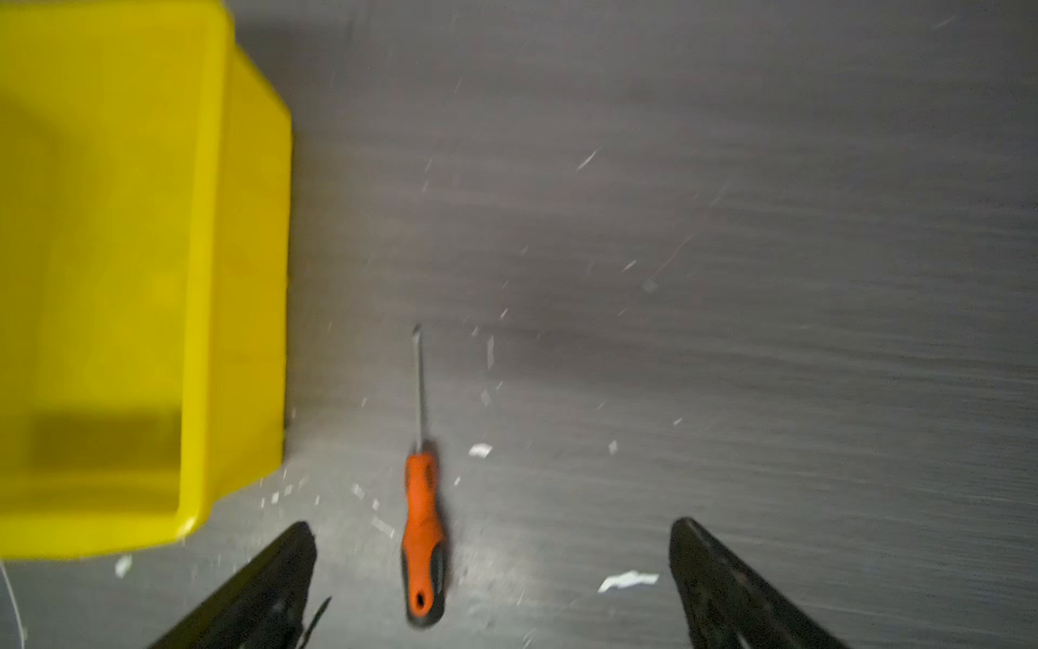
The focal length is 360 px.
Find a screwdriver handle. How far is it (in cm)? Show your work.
Position in the image: (423, 553)
Edge pixels: (402, 539), (444, 538)
Apparent size = √((444 - 402)² + (539 - 538)²) = 42 px
Actual size ≈ 2.3 cm
Distance from the camera = focal length · actual size / apparent size = 360 · 2.3 / 42 = 19.7 cm
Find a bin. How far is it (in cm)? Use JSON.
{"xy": [146, 125], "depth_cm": 22.9}
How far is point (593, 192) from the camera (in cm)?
23.8
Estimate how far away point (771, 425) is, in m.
0.22
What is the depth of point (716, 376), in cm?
22.2
